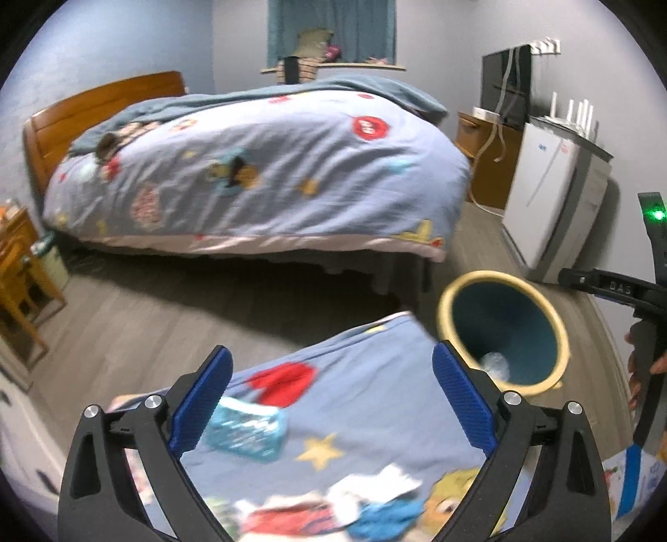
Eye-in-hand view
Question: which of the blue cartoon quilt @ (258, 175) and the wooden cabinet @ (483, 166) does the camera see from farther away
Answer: The wooden cabinet.

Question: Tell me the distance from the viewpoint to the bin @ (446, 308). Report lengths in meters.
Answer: 0.374m.

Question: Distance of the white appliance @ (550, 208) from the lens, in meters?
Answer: 0.637m.

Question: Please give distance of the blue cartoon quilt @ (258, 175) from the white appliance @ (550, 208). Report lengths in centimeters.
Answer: 93.0cm.

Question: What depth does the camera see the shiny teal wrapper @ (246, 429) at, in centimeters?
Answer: 25.4cm.

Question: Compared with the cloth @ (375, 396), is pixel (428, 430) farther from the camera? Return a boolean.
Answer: False

